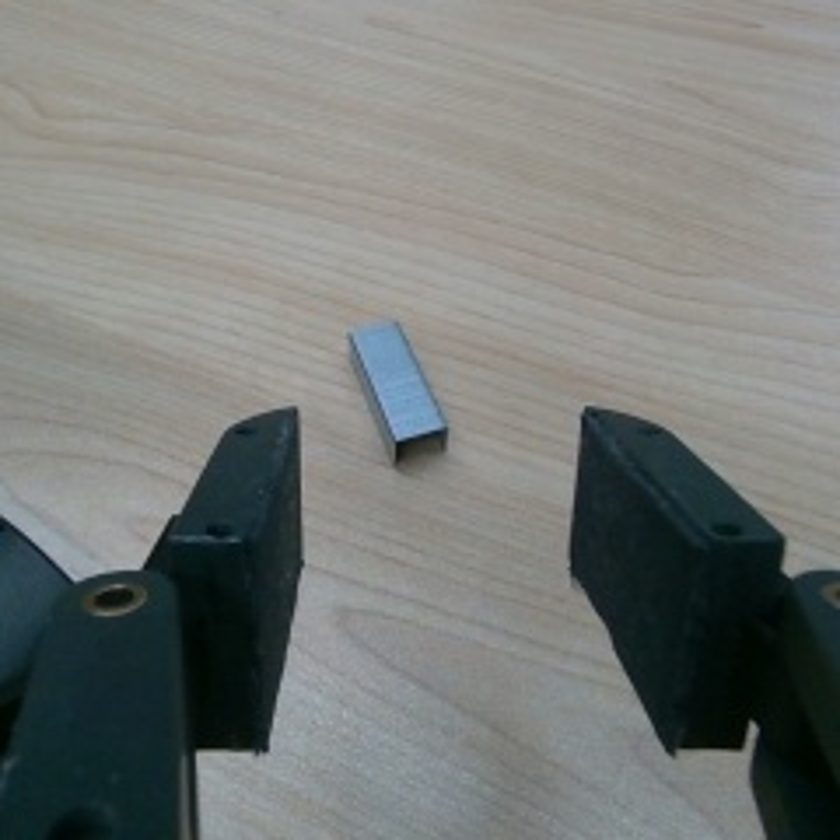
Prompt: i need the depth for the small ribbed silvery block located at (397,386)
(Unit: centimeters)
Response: Roughly 17 centimeters.

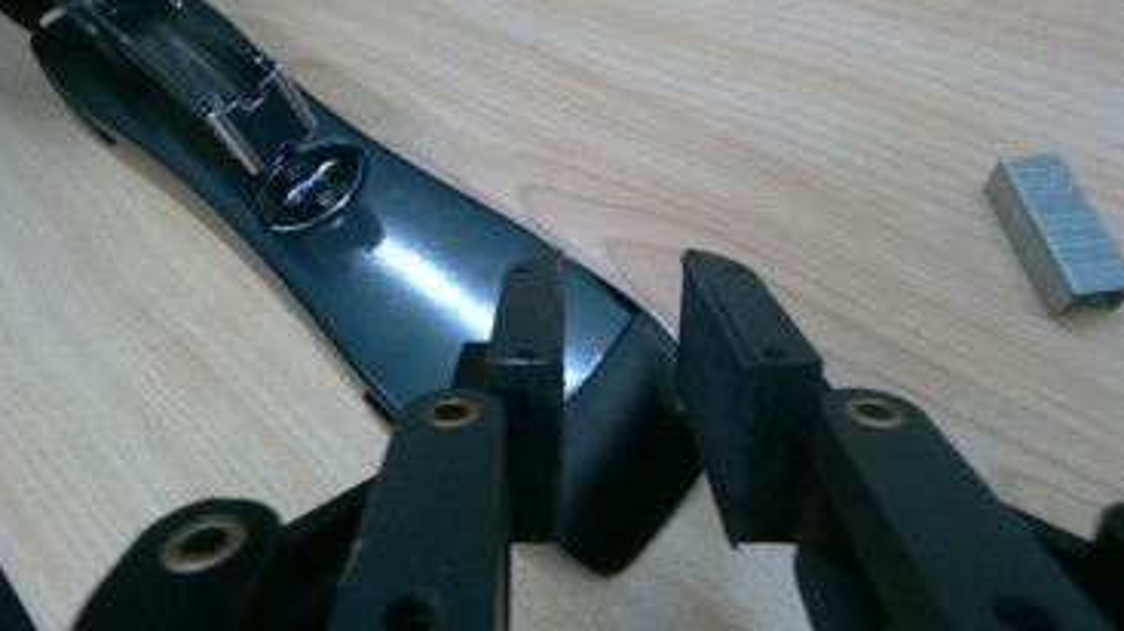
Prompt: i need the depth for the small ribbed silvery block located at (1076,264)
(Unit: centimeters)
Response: Roughly 13 centimeters.

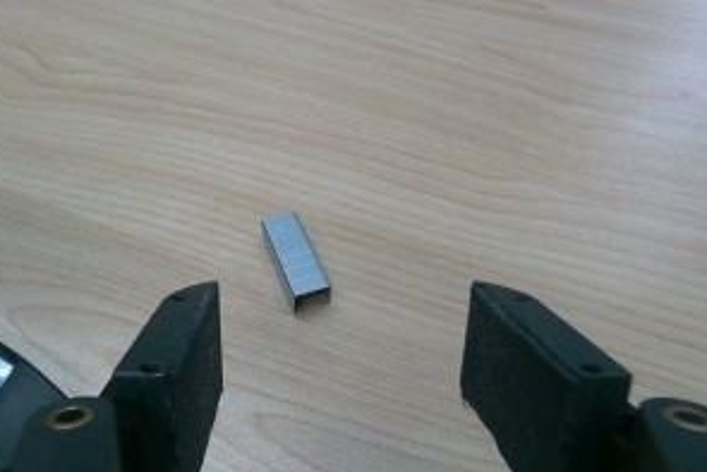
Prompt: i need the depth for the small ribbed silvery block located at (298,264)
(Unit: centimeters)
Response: Roughly 17 centimeters.

